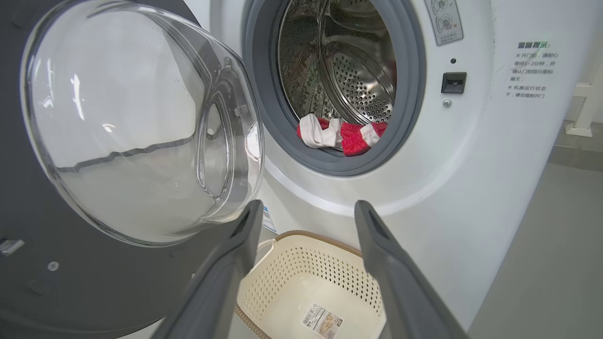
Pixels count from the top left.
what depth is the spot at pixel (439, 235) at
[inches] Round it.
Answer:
13
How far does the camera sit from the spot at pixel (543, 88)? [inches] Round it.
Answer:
8
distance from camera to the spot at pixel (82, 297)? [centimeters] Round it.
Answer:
18
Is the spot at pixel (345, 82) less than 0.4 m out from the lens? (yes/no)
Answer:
no
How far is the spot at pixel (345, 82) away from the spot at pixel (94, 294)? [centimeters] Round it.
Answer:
69
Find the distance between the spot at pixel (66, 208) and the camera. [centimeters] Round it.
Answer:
17
